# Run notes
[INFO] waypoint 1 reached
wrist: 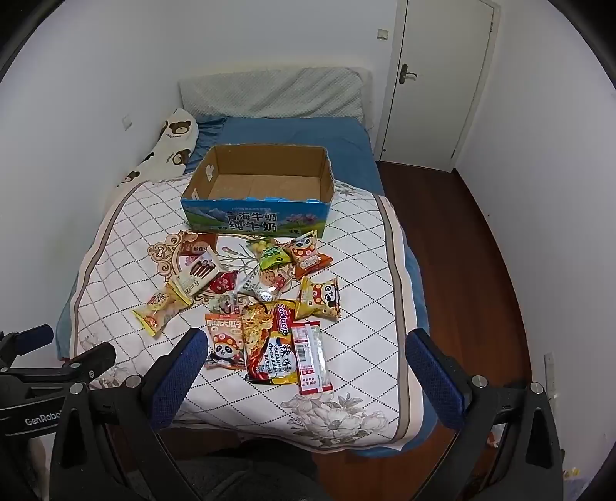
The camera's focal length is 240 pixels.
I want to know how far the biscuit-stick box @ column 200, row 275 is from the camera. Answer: I'd estimate 21 in.
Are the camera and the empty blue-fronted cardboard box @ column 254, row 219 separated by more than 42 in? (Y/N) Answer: N
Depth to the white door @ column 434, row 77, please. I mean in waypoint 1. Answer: 51 in, roughly.
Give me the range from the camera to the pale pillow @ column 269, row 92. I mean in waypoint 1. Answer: Its depth is about 59 in.
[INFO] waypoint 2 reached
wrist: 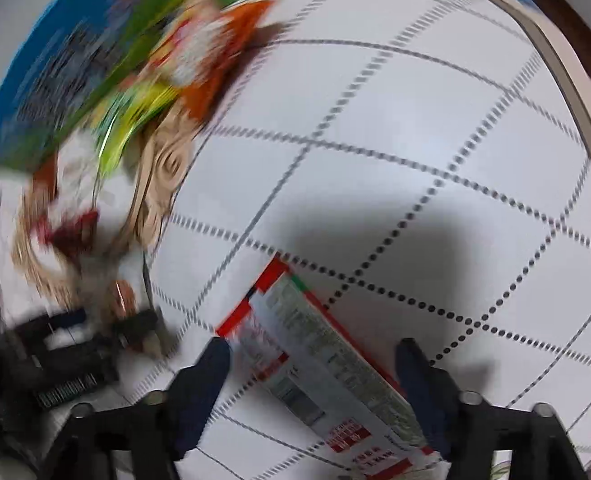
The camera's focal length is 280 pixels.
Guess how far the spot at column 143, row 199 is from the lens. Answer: It's 7 in away.
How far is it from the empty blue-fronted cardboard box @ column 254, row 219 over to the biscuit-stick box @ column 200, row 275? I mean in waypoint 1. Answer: 7 in or so.
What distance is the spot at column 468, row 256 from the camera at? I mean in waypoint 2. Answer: The depth is 4 in.
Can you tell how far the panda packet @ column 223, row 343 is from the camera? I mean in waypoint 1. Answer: That's 18 in.
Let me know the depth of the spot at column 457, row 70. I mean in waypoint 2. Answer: The depth is 4 in.
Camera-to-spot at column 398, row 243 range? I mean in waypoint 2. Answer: Somewhere near 5 in.
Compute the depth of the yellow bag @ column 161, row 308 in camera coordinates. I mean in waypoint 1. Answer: The camera is 20 in from the yellow bag @ column 161, row 308.
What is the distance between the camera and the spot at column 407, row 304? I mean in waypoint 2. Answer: It's about 5 in away.
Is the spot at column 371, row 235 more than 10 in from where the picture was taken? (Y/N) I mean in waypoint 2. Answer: N
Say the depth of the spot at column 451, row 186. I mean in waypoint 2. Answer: It's roughly 4 in from the lens.
